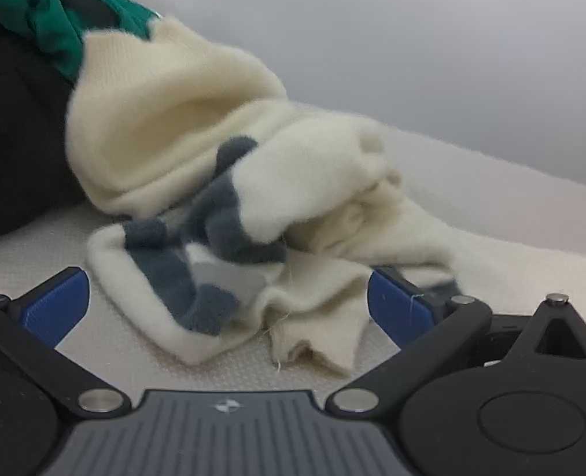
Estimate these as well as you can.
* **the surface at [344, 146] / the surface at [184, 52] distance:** 18 centimetres
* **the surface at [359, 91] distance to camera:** 169 centimetres
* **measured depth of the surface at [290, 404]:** 7 centimetres
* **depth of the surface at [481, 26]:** 145 centimetres
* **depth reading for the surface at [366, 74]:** 165 centimetres
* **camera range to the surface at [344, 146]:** 37 centimetres
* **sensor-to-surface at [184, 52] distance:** 39 centimetres
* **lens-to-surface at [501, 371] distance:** 7 centimetres
